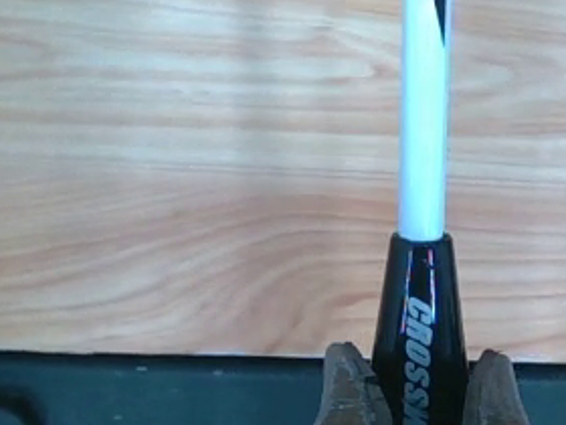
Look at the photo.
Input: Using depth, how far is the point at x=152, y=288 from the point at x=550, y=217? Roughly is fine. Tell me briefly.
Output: Straight line: 11 cm.
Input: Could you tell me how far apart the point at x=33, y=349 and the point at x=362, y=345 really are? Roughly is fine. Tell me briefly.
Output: roughly 9 cm
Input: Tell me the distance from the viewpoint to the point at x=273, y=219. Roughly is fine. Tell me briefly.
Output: The camera is 24 cm from the point at x=273, y=219.
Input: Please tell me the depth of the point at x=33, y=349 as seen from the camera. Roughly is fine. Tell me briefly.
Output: Roughly 25 cm from the viewpoint.
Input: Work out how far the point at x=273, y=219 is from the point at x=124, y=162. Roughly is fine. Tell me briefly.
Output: I'd say 4 cm.
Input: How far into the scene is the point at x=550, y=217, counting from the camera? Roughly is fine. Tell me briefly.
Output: The depth is 24 cm.
